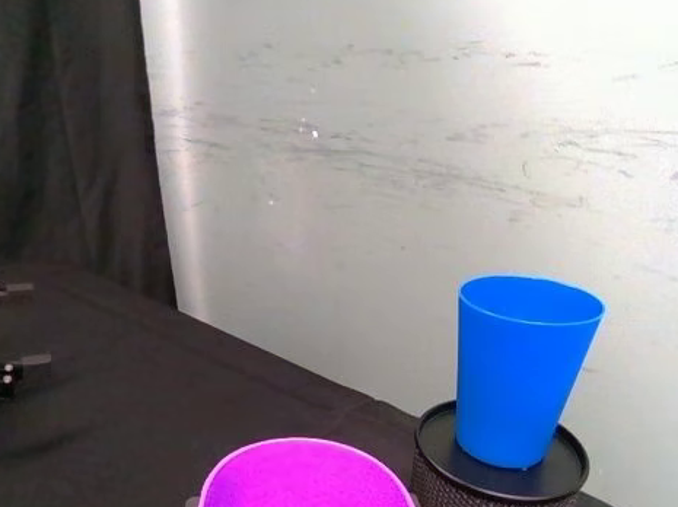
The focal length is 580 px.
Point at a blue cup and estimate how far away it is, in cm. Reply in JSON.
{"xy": [528, 328], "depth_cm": 24.0}
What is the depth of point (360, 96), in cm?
74.8
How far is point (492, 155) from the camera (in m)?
0.654
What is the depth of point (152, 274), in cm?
102.3
